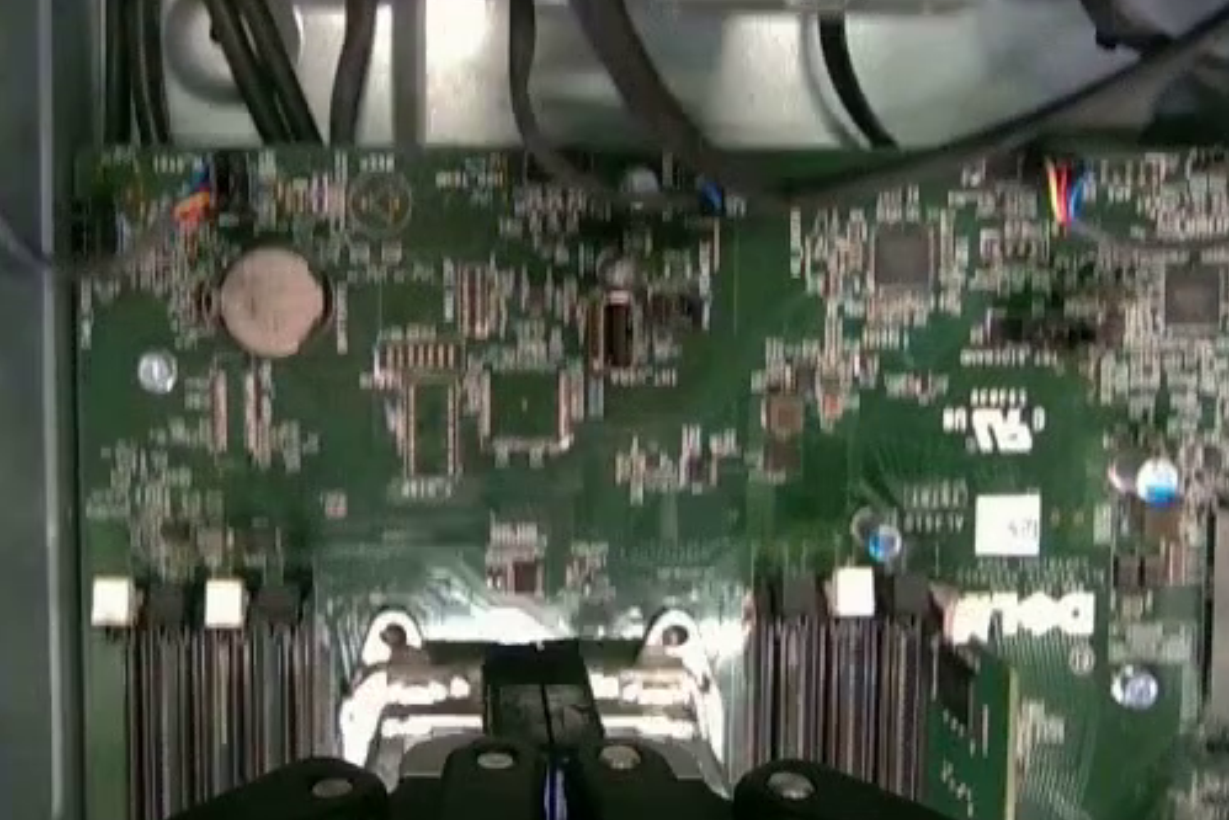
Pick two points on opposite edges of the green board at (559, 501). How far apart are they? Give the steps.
Physical size: about 22.5 cm
Opposite edges: (83, 492), (1211, 514)
Apparent size = sqrt((1211 - 83)^2 + (514 - 492)^2) = 1128 px
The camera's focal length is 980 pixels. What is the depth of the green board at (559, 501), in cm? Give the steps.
Depth = focal length * physical size / apparent size = 980 * 22.5 / 1128 = 19.5 cm
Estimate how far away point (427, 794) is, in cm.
10.1
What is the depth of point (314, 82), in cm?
20.6
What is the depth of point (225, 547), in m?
0.19
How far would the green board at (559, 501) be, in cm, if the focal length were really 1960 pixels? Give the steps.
Depth = focal length * physical size / apparent size = 1960 * 22.5 / 1128 = 39.1 cm
